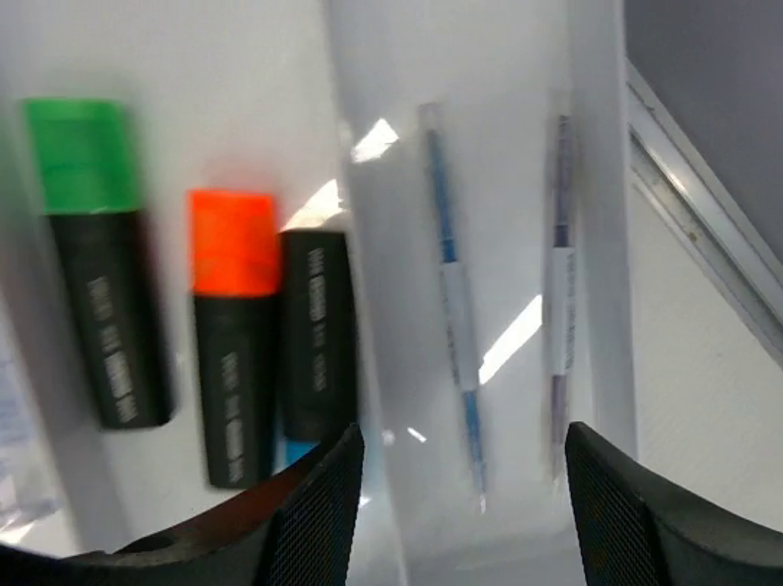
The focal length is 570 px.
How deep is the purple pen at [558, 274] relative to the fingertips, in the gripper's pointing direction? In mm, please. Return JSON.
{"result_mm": 80}
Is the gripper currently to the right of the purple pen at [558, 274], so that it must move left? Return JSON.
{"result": false}
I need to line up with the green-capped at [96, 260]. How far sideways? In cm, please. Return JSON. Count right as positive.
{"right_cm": -11.5}
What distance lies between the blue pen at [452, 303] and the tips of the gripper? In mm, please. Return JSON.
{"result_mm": 75}
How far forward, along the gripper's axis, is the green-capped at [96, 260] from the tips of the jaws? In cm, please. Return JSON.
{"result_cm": 5.2}
